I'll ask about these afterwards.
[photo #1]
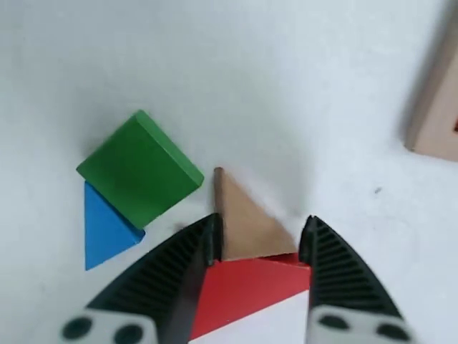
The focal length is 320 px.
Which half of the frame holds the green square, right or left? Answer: left
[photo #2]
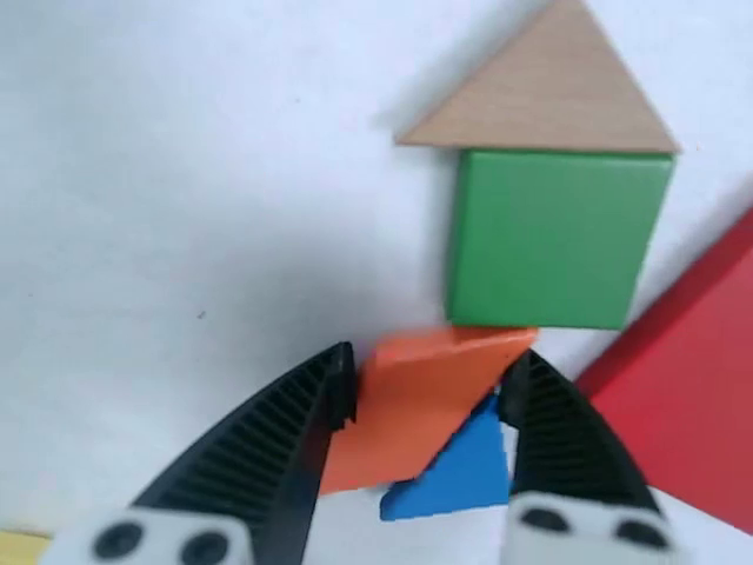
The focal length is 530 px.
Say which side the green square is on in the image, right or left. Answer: right
